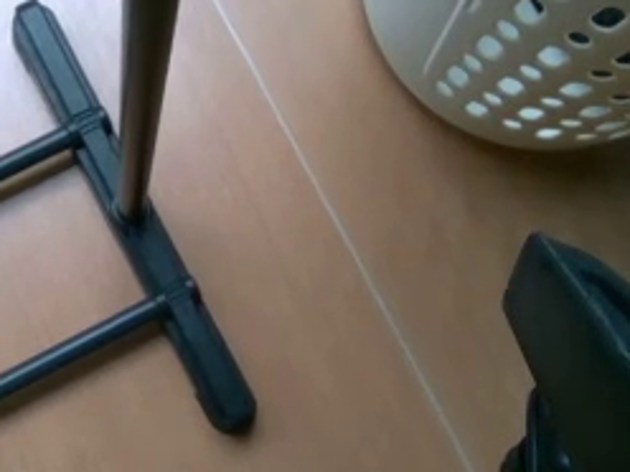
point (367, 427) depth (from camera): 70.6 centimetres
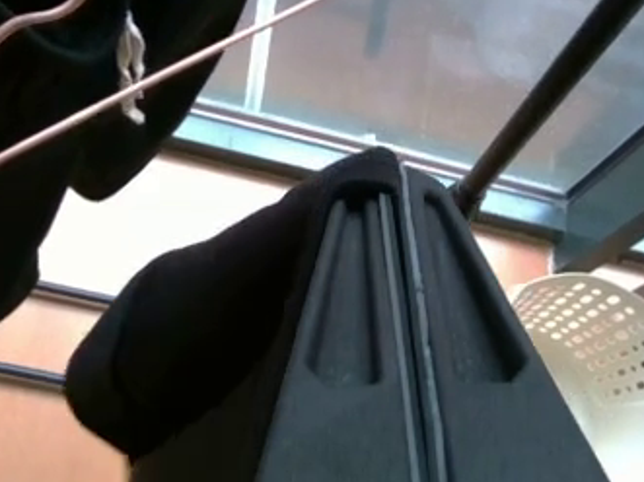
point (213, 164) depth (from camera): 145.0 centimetres
